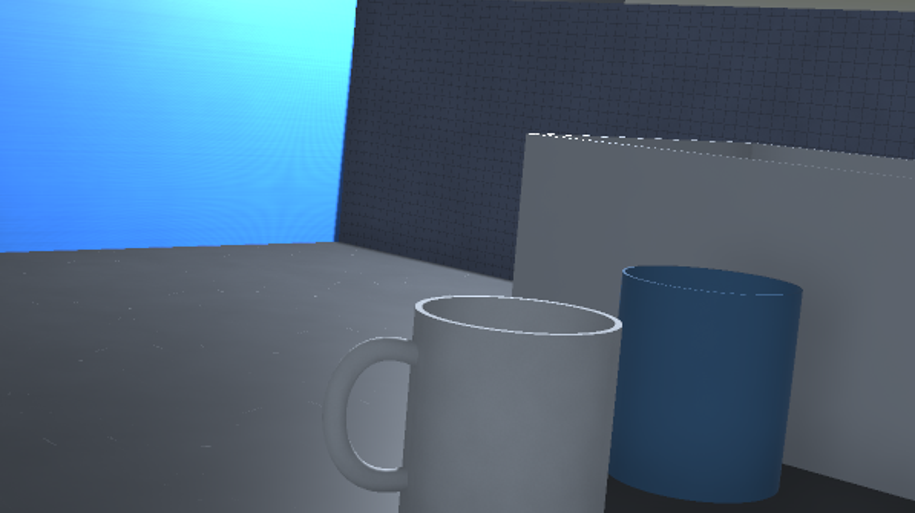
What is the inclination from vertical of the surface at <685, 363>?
0 degrees
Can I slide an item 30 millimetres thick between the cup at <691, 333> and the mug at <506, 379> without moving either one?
yep
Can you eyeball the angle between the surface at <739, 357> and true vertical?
0 degrees
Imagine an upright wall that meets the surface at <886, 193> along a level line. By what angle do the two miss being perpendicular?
90 degrees
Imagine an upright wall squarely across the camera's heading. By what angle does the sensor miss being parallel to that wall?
7 degrees
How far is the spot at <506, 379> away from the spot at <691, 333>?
144 millimetres
